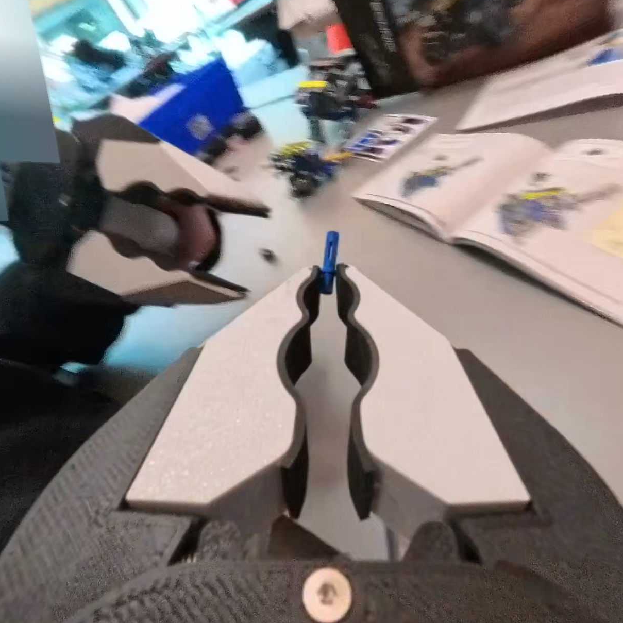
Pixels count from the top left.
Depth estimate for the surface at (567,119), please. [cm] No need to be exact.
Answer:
Approximately 31 cm
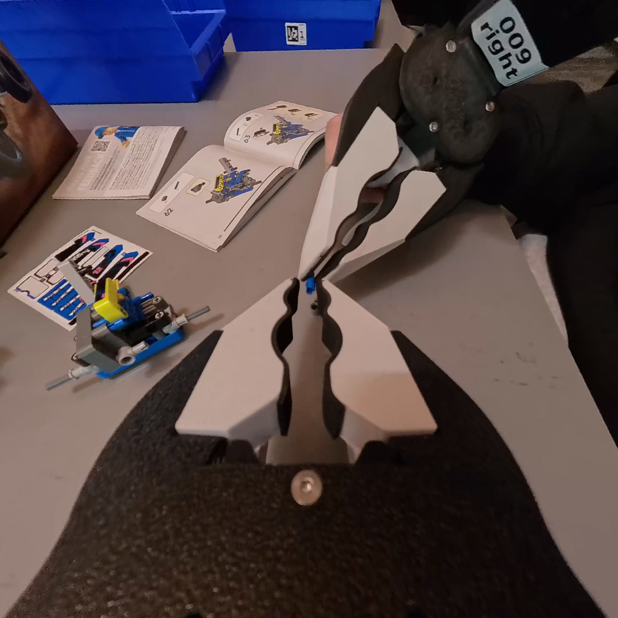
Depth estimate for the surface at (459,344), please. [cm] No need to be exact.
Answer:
Approximately 18 cm
